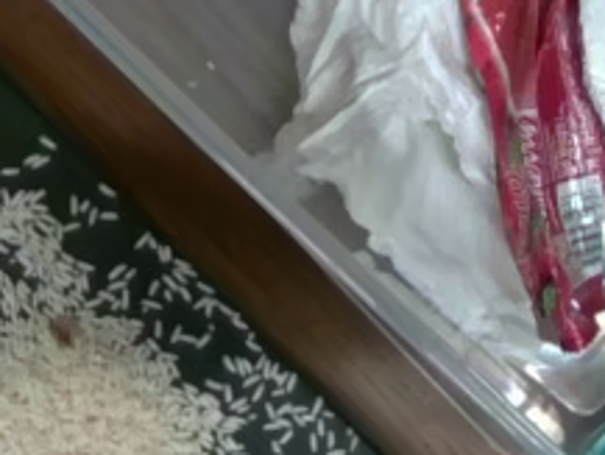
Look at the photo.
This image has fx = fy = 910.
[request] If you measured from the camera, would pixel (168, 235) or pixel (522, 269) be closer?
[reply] Of pixel (522, 269) and pixel (168, 235), the one nearer the lens is pixel (522, 269).
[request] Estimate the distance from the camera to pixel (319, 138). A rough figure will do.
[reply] The depth of pixel (319, 138) is 270 millimetres.
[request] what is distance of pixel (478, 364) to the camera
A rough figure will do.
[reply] In this image, the depth of pixel (478, 364) is roughly 318 millimetres.
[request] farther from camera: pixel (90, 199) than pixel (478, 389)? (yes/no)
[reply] yes
